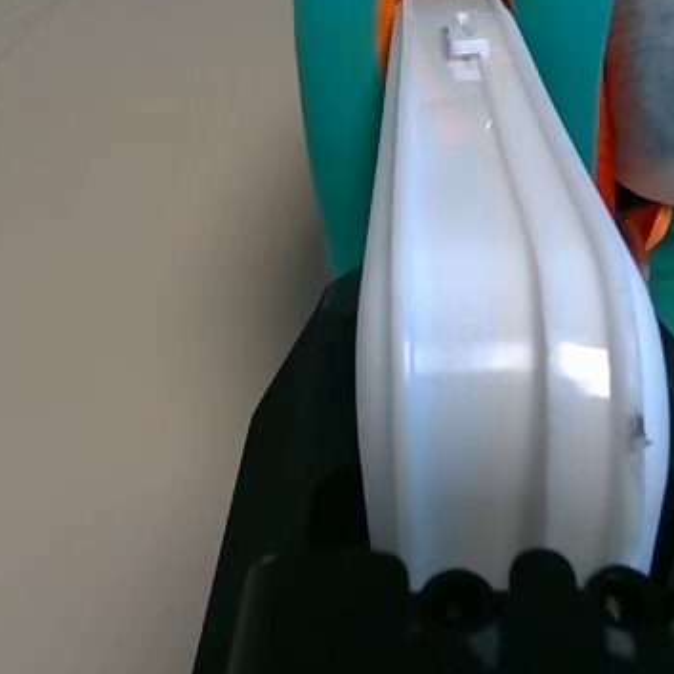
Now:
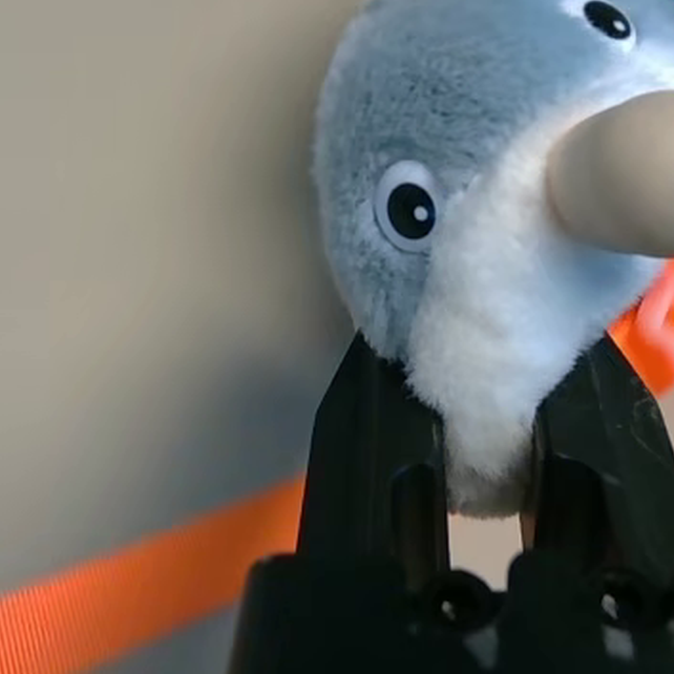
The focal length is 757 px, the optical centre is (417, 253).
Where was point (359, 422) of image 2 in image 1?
on the gripper
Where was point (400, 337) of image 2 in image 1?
moved
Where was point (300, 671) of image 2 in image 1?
on the gripper
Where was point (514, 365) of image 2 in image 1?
moved
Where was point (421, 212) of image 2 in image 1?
moved
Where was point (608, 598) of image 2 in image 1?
on the gripper
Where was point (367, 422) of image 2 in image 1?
on the gripper
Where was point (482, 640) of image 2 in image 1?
on the gripper
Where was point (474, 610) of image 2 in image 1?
on the gripper
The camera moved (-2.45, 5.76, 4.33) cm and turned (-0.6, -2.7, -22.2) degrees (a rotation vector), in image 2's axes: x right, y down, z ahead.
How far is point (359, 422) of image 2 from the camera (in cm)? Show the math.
Same point in image 1: it moves with the camera, so can't triangulate
Depth by eye ≈ 8.8 cm
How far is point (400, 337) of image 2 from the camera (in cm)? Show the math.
Same point in image 1: it moved, so can't triangulate
Depth by eye ≈ 9.4 cm
